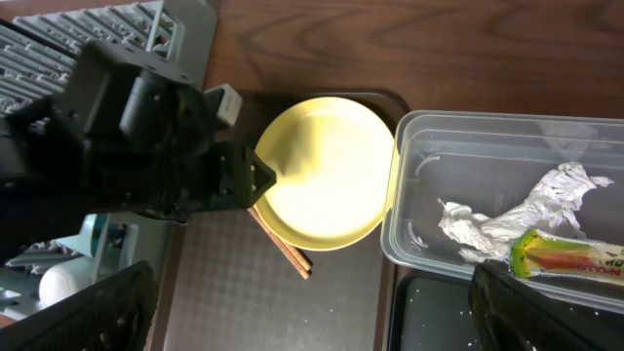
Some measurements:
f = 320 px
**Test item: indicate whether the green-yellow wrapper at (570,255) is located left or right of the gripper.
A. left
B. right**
B

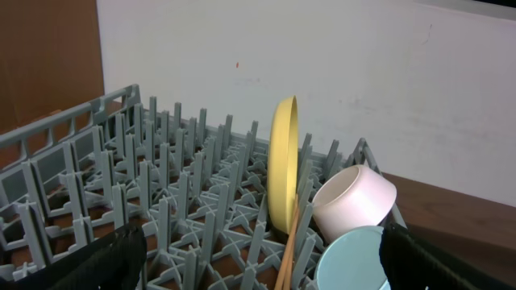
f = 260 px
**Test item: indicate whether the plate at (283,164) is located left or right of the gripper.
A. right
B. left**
A

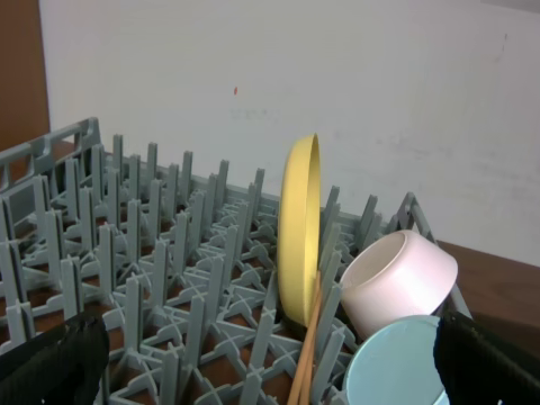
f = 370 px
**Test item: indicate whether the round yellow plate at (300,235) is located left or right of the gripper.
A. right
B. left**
A

